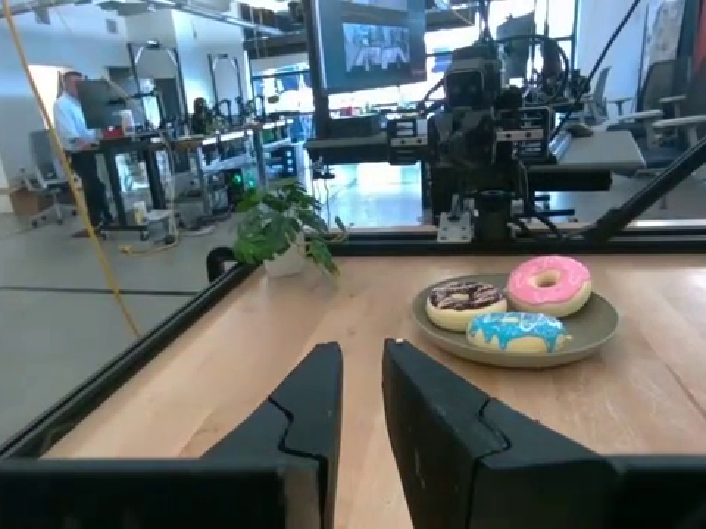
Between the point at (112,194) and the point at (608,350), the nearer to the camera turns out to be the point at (608,350).
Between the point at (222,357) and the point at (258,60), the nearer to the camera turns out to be the point at (222,357).
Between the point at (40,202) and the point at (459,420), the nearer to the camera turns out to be the point at (459,420).
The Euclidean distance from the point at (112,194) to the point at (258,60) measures 2.1 metres.
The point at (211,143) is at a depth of 4.5 metres.
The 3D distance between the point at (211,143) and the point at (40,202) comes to 2.2 metres.
